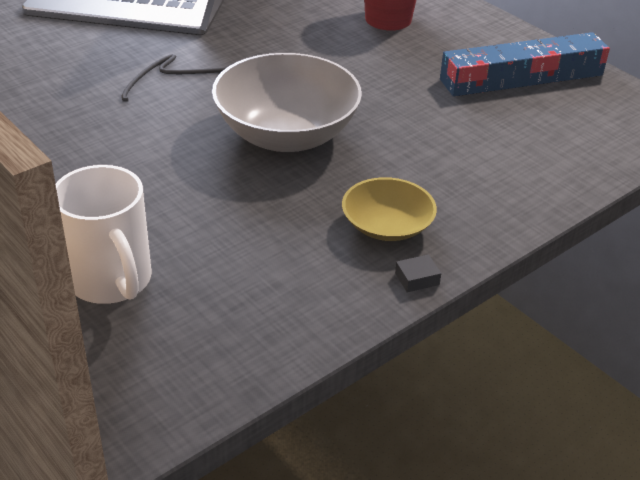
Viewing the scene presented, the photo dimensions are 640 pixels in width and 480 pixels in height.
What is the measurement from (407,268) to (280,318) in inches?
4.79

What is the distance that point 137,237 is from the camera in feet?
2.640

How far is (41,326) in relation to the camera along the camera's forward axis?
53.3 cm

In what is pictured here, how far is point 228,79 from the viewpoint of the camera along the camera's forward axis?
1029 mm

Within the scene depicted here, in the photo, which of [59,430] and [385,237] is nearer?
[59,430]

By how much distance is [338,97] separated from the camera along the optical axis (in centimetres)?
104.0

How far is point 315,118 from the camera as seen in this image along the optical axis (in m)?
1.047

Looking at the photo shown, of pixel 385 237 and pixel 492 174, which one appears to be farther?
pixel 492 174

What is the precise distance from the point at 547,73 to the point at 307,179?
13.26 inches

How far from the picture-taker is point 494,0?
5.345ft

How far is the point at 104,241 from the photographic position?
78.4 cm

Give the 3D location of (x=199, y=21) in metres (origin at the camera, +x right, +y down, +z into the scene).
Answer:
(-0.147, -0.267, 1.190)

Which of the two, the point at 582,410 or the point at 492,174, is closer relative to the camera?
the point at 492,174

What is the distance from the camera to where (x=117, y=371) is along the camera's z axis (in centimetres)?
76.9

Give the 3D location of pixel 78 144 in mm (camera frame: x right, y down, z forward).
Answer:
(-249, -98, 1004)

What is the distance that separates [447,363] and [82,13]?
36.88 inches

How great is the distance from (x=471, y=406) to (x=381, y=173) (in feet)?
2.742
